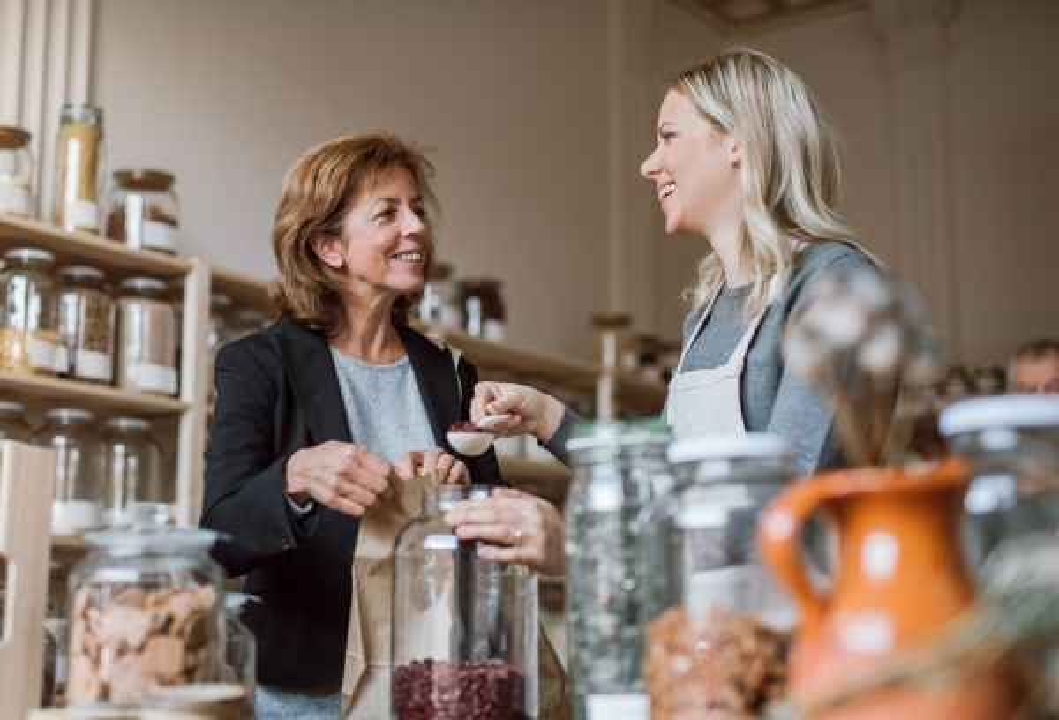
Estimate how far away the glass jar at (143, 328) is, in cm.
256.1
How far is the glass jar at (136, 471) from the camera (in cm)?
255.3
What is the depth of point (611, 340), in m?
4.219
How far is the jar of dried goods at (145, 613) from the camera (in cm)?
89.8
